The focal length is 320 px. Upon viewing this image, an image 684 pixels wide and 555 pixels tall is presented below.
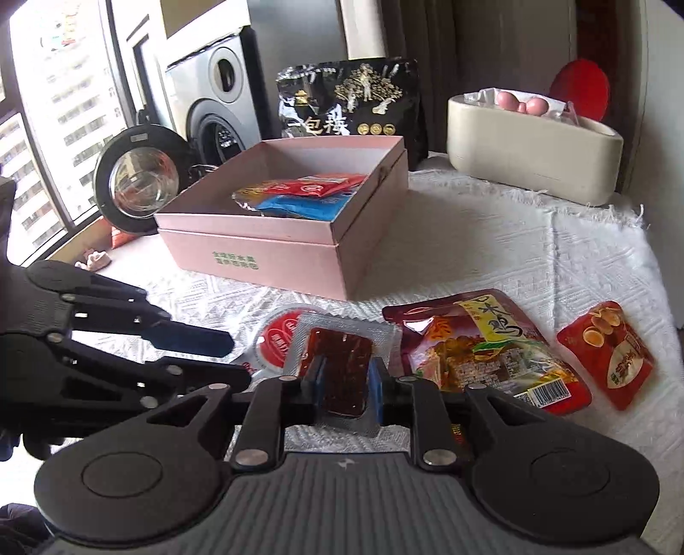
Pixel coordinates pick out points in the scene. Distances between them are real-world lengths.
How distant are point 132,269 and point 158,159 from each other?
0.600m

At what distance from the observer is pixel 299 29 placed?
519 mm

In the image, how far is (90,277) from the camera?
0.154m

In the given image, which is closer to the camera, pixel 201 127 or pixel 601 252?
pixel 601 252

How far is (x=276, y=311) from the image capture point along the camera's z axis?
0.240 m

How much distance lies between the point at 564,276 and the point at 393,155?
0.198m

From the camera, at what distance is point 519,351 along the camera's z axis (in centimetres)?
15.8

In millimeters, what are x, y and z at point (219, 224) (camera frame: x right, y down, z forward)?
(-100, -51, 234)

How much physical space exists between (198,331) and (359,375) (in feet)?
0.323

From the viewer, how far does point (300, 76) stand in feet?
1.314

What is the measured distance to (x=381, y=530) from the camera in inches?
1.54

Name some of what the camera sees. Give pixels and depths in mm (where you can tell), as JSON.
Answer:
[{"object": "round glass dish", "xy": [141, 179]}, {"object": "small red egg packet", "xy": [609, 359], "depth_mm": 148}, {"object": "chicken-feet pouch", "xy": [483, 346], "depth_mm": 166}]

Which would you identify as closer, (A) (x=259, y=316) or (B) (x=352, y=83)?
(A) (x=259, y=316)

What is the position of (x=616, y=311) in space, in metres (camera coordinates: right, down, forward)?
(0.201, 0.016, 0.174)

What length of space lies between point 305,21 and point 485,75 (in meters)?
0.438

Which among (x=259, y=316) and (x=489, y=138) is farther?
(x=489, y=138)

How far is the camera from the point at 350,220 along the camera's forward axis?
21.8cm

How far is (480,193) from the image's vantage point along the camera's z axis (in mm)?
342
